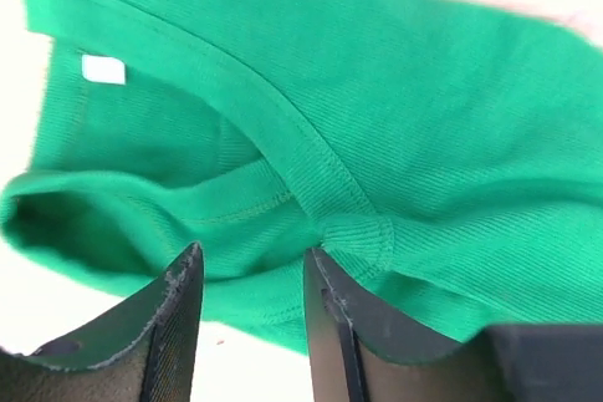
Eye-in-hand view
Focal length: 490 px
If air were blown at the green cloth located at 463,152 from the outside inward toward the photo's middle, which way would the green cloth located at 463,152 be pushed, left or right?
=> Left
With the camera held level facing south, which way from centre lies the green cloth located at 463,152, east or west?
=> West
